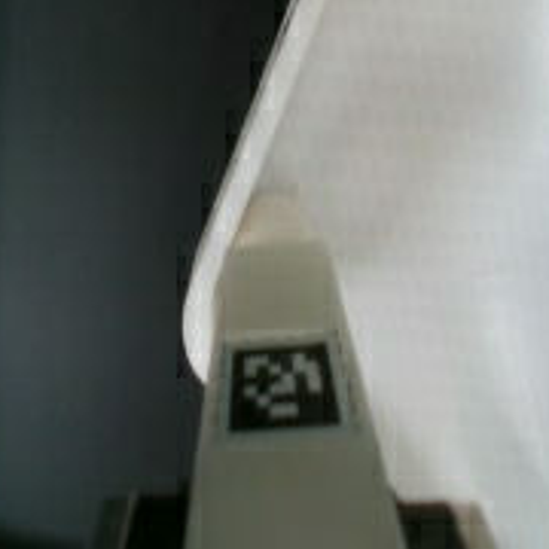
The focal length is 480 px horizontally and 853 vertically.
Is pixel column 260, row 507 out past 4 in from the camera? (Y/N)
N
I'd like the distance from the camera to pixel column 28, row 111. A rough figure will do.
17 cm
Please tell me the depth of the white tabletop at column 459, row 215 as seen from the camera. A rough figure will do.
18 cm
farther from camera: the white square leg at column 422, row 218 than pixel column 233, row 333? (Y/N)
Y
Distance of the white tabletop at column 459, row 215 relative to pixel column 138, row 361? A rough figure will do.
12 cm
